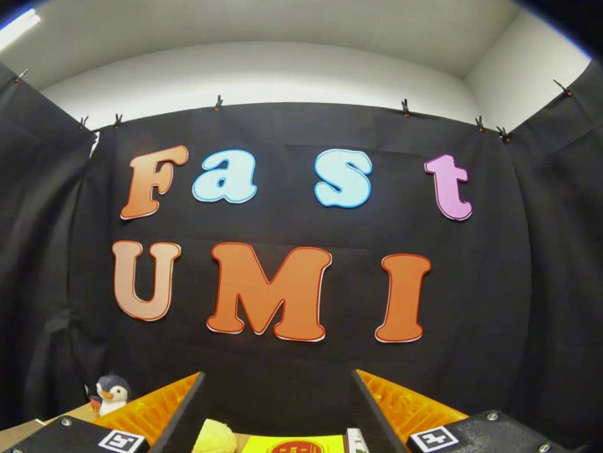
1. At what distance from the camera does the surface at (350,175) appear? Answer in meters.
0.949 m
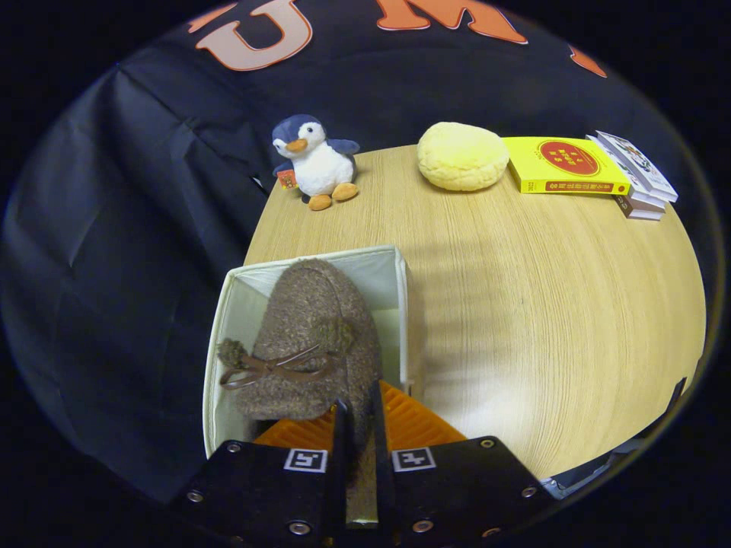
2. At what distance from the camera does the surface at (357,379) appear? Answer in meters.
0.127 m
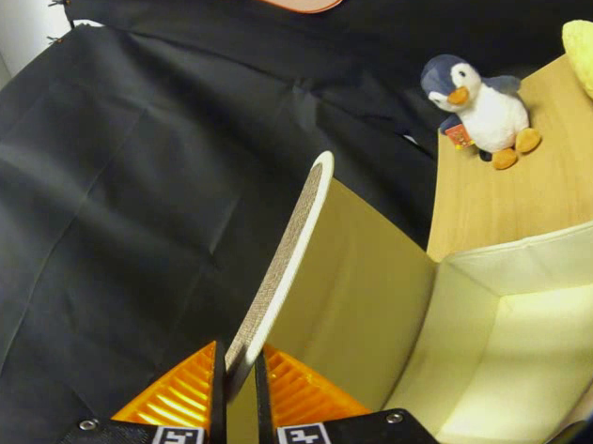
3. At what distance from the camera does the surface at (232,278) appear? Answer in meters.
0.717 m
